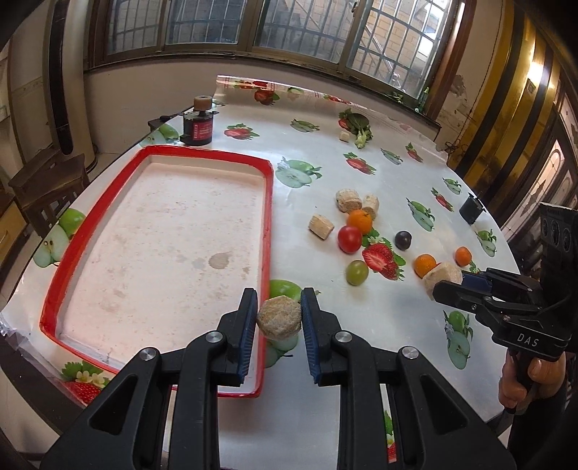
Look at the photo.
[request] Looking at the green grape at pixel 356,273, how wide is it? (in millimeters)
[reply] 28 mm
